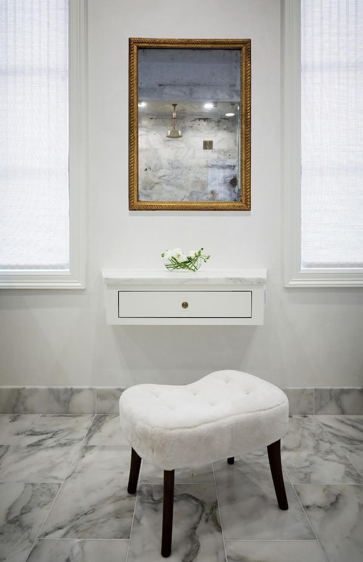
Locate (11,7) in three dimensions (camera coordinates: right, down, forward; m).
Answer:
(-0.98, -1.58, 2.24)

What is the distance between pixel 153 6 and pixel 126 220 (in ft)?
4.02

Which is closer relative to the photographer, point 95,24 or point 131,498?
point 131,498

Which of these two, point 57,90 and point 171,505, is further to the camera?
point 57,90

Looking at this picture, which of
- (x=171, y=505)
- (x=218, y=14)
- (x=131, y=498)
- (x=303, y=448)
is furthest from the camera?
(x=218, y=14)

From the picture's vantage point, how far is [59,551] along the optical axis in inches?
47.8

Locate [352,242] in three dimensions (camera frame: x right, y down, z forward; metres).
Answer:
(1.03, -0.23, 2.32)

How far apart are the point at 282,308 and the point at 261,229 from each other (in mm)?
491

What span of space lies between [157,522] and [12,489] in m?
0.63

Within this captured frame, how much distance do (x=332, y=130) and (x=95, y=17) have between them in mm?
1515

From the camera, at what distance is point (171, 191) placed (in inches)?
88.9

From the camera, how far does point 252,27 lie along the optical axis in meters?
2.24

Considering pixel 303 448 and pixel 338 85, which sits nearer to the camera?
pixel 303 448

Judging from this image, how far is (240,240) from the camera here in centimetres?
229

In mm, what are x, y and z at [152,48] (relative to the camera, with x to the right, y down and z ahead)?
(-165, -1337, 2226)

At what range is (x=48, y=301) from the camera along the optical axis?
230cm

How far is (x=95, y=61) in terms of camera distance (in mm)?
2231

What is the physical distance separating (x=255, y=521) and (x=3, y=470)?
3.60ft

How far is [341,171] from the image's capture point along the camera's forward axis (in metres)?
2.30

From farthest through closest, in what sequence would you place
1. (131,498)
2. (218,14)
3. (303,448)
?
(218,14) → (303,448) → (131,498)

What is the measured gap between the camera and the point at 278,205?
2.29 meters

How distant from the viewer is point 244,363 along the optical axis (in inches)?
91.4

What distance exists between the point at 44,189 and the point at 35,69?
687 mm
